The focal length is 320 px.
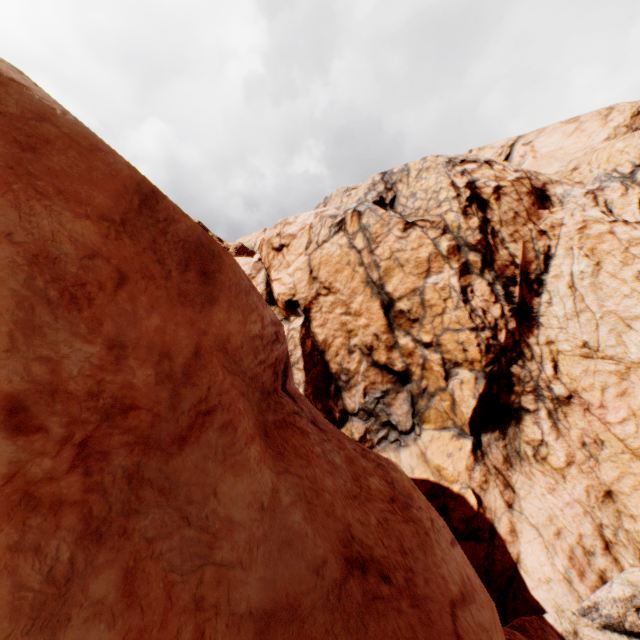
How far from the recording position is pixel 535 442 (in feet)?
54.6

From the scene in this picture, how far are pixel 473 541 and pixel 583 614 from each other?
366 cm

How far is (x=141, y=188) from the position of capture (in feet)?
7.35

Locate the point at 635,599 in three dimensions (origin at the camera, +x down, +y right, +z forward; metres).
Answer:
(9.25, 10.44, 10.59)

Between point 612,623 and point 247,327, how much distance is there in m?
16.3

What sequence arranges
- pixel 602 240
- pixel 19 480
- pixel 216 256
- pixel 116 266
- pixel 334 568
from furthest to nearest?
1. pixel 602 240
2. pixel 216 256
3. pixel 334 568
4. pixel 116 266
5. pixel 19 480

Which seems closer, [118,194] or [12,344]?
[12,344]

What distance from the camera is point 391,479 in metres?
4.20

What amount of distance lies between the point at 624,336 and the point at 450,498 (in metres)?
12.9

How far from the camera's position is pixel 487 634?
2.95 m

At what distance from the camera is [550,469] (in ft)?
51.7

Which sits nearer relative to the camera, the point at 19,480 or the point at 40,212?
the point at 19,480

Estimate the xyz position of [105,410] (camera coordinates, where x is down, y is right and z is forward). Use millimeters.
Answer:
(446, -1058, 1578)

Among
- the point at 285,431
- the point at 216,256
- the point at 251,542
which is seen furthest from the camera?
the point at 285,431

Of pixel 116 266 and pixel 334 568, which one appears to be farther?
pixel 334 568

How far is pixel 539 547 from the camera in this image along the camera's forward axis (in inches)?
519

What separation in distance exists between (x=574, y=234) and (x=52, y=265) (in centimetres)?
2498

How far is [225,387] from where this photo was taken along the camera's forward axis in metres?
2.40

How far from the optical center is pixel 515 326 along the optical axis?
57.9ft

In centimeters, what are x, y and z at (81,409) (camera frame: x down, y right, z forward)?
(41, -108, 145)

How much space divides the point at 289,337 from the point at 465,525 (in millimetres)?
13637

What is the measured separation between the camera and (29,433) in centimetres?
120

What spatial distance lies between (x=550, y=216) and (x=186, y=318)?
80.7 ft
